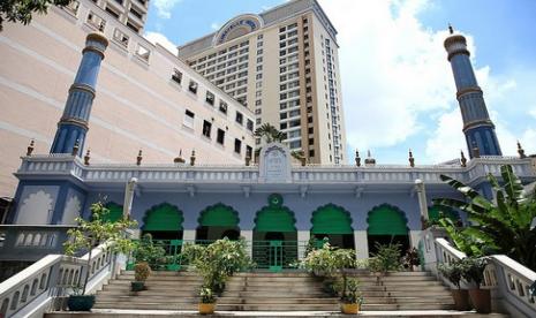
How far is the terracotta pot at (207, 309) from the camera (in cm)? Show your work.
Opposite edges: (198, 308), (215, 308)
Real span ≈ 40.6 cm
Span in pixels = 215 - 198 = 17 px
Focal length ≈ 340 px
Distance = focal length * real span / span in pixels = 340 * 40.6 / 17 = 812.0 cm
